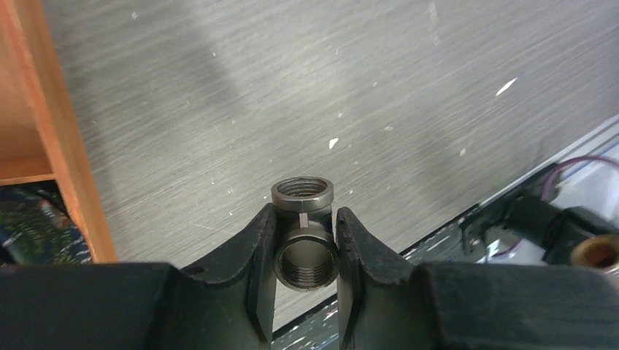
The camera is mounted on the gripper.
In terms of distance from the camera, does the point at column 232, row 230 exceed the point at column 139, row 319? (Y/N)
Y

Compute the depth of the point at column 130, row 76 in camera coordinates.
21.4 centimeters

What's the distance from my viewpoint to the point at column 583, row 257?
36.1 centimeters

